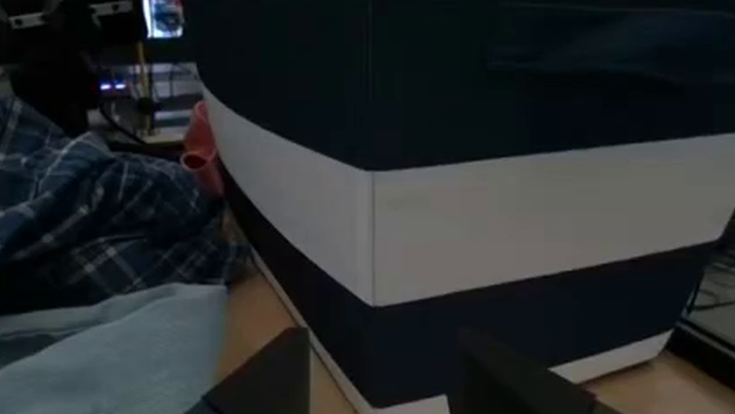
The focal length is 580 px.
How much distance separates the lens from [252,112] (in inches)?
12.82

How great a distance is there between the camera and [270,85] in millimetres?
287

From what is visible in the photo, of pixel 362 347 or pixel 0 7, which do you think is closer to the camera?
pixel 362 347

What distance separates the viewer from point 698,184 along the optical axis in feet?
0.965

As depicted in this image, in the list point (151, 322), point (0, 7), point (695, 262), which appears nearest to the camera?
point (151, 322)

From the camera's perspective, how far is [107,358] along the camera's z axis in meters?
0.248

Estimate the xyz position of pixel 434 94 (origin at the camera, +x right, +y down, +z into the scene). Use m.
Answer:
(0.024, -0.040, 0.215)

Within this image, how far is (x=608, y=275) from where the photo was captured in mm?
298

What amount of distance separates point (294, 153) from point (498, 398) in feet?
0.705

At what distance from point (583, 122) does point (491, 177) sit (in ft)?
0.147

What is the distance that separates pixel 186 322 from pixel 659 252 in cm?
24.0

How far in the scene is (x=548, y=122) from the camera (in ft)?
0.790

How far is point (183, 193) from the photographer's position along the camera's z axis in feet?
1.465

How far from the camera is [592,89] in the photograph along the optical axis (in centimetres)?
24.1

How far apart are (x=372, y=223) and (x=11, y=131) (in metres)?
0.297

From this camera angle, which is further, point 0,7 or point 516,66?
point 0,7

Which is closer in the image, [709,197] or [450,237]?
[450,237]

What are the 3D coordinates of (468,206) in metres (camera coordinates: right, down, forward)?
(0.041, 0.000, 0.244)

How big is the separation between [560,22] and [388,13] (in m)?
0.066

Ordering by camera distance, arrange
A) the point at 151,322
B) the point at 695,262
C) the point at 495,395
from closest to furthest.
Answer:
the point at 495,395 < the point at 151,322 < the point at 695,262

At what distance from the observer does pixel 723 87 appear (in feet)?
0.877

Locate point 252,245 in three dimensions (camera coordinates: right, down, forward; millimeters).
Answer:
(-90, 30, 446)

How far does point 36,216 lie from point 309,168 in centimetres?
19.1
